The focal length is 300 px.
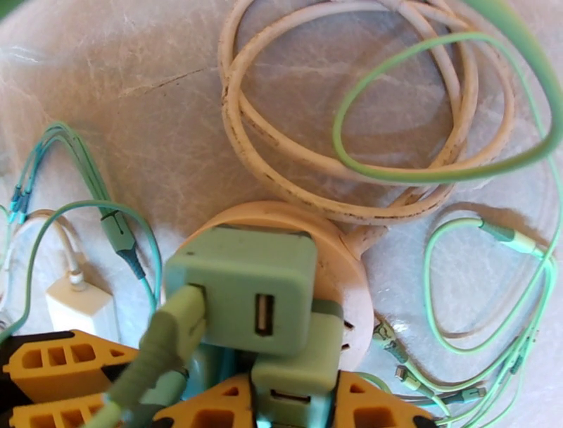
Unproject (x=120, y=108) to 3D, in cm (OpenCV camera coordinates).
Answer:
(-9.4, -6.7, 13.0)

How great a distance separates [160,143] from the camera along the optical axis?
5.29 inches

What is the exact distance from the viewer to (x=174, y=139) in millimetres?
133

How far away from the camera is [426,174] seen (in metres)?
0.11

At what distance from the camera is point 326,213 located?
11.9cm

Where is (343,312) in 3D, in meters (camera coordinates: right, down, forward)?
(0.020, 0.031, 0.110)

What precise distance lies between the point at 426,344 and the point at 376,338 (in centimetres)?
3.5

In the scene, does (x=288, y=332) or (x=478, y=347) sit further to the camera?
(x=478, y=347)

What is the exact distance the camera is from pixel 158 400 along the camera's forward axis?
67mm

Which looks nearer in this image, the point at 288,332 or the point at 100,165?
the point at 288,332

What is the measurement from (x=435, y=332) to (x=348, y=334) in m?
0.07

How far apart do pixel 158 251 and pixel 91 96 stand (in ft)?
0.34

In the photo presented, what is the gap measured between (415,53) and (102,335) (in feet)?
0.79

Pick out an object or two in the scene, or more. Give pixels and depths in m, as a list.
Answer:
- round pale socket [342,279]: 0.107 m
- small green plug [300,363]: 0.079 m

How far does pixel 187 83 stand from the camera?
12.4 centimetres

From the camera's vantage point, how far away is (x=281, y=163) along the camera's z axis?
0.13 m

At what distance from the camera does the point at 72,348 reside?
80 millimetres

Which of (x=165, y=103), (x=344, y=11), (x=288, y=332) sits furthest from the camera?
(x=165, y=103)
